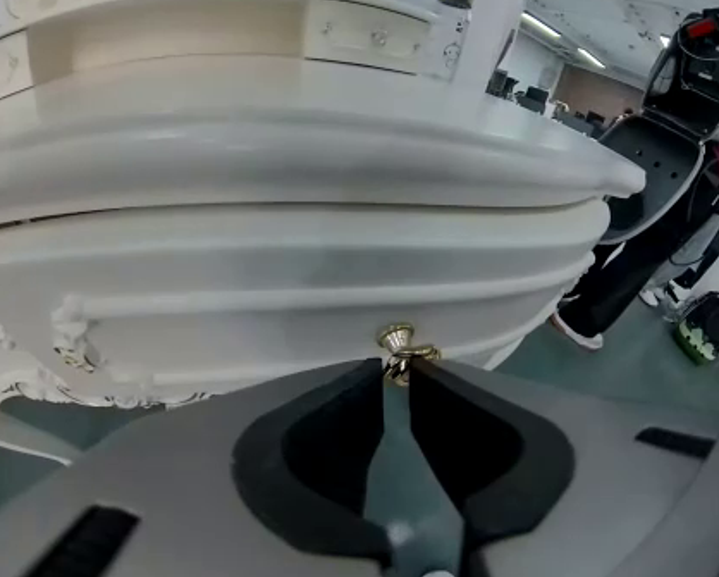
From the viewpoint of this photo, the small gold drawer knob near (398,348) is 4.9 inches away.
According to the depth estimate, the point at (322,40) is 9.0 inches from the camera.
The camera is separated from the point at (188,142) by 2.5 inches.
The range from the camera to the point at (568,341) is 36.0 inches.
